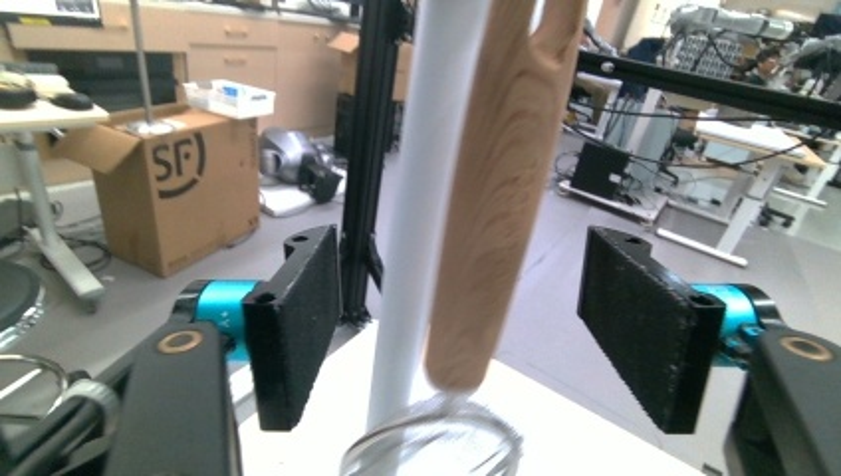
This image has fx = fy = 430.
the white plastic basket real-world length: 34.5 cm
